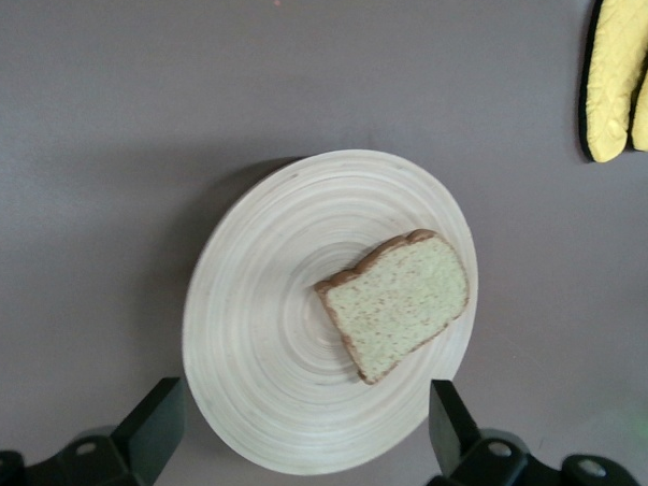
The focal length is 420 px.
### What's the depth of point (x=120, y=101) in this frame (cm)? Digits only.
30.7

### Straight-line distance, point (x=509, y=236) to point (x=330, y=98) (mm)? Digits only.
292

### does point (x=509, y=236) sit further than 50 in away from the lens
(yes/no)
no

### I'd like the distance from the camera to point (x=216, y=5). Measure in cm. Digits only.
32.6

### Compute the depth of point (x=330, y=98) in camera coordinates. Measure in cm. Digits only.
38.3

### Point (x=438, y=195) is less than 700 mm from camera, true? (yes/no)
yes

